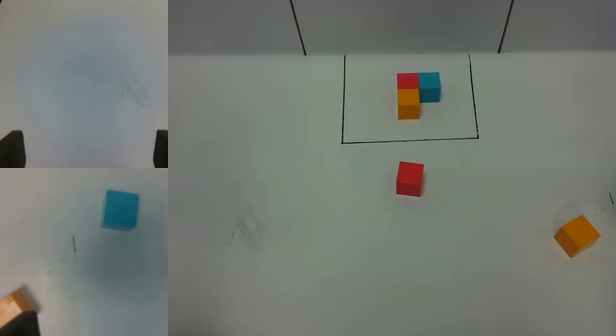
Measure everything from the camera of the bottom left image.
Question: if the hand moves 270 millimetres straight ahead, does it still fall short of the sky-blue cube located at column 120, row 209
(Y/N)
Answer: N.

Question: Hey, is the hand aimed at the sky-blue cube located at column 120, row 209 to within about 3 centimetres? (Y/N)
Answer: Y.

